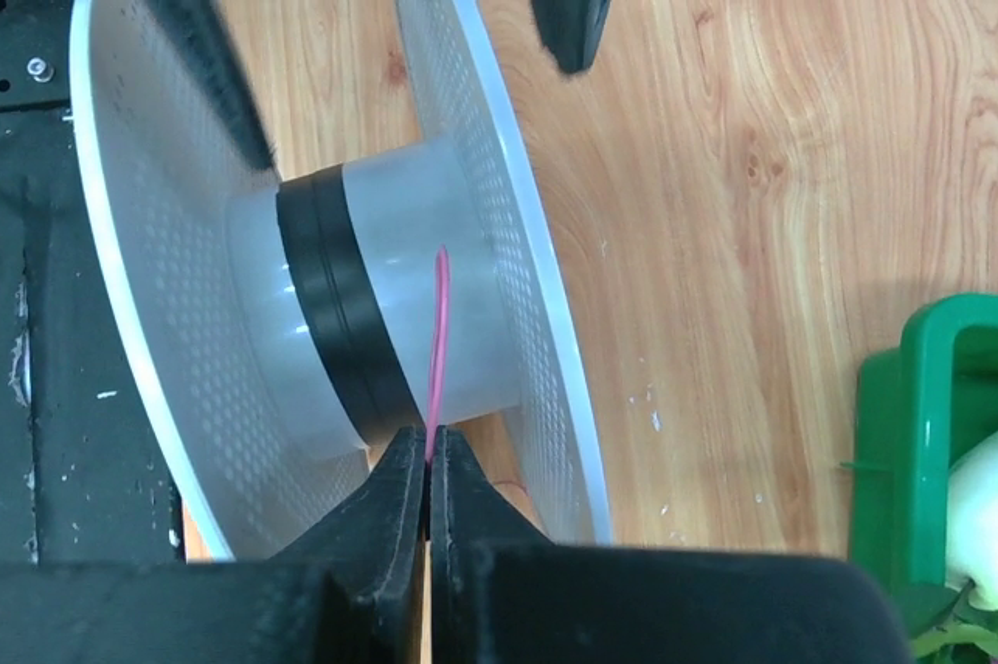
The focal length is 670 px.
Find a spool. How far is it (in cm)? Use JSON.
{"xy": [270, 272], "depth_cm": 16.0}
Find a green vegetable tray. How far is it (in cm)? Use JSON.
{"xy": [992, 356], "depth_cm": 25.5}
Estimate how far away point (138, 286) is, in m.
0.11
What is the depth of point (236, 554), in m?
0.12
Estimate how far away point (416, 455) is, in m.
0.12
